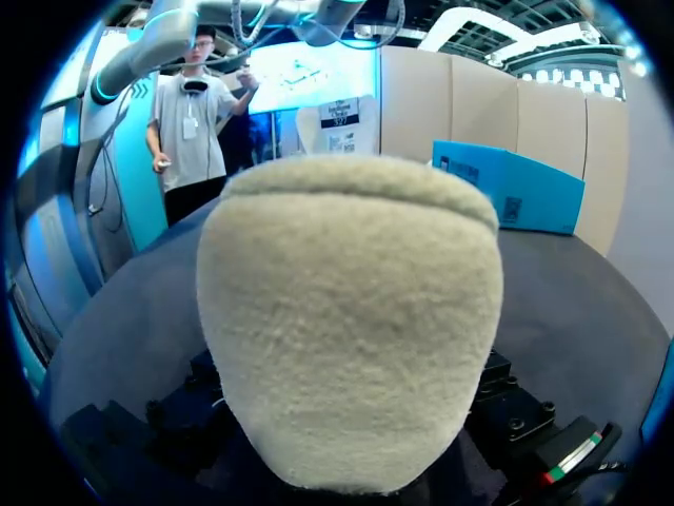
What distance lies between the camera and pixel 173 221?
890 mm

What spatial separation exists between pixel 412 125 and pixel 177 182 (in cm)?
181.3

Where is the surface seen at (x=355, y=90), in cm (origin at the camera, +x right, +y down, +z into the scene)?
(2.7, -131.7, 136.7)

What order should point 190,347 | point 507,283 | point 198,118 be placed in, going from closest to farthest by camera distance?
point 190,347 → point 507,283 → point 198,118

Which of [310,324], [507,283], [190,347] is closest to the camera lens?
[310,324]

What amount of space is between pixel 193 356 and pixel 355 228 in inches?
6.39

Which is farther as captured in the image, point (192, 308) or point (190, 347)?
point (192, 308)

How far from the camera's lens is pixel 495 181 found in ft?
1.034

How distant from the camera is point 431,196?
0.147 feet

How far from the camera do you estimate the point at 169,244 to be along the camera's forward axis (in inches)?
11.30

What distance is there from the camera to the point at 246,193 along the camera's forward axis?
45 millimetres

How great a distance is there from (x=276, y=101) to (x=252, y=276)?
192.5cm

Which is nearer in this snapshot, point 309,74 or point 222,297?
point 222,297

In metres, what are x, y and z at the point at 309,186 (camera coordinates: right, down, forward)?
(-0.009, -0.015, 0.044)

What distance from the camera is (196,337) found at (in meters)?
0.138

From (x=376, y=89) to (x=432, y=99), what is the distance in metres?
0.515

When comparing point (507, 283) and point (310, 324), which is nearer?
point (310, 324)

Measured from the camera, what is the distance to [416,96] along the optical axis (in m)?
1.493

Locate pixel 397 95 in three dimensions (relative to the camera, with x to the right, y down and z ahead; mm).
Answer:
(393, -1411, 1506)

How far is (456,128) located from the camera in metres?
1.596

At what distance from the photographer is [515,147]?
1582 mm

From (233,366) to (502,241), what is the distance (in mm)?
364

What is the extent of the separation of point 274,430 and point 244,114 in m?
2.147
